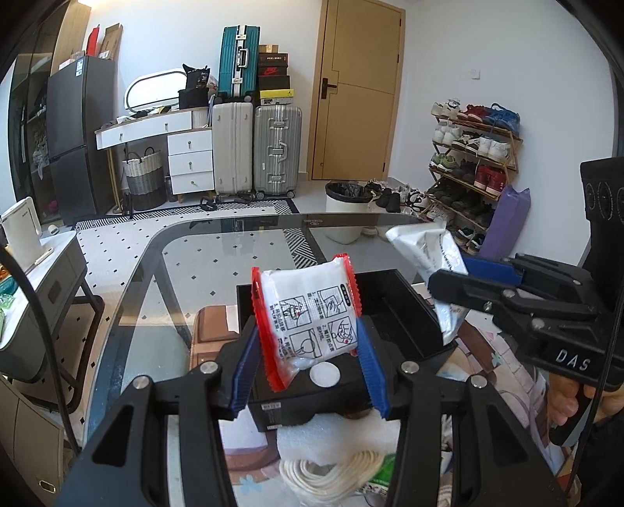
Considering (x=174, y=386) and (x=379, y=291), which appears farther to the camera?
(x=379, y=291)

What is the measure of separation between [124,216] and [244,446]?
6.615 feet

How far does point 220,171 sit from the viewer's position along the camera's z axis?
5.328 feet

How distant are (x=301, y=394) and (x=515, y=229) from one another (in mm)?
1597

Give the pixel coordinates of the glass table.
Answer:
[187, 257]

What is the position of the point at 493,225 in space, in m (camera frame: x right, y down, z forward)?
(1.096, -0.202, 1.123)

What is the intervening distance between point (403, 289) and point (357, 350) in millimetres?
154

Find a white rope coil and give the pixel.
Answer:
(331,472)

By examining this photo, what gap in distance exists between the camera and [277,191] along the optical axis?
1.819m

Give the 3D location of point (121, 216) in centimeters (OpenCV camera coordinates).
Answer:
(-154.3, -34.7, 147.4)

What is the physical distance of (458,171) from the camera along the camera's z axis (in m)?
1.372

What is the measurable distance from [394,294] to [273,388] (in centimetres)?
19.2

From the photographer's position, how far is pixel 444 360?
18.1 centimetres

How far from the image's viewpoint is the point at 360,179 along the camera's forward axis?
8.306 feet

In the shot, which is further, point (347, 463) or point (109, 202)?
point (109, 202)

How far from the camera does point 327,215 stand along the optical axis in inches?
22.97

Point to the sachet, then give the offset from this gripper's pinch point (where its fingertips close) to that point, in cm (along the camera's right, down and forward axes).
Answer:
(432, 254), offset (7.8, -3.8, 0.9)

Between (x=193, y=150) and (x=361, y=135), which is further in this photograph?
(x=361, y=135)

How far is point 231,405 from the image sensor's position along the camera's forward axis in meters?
0.061

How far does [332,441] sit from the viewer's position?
0.132 meters

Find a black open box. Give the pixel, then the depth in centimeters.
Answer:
(405, 311), 24.2 centimeters
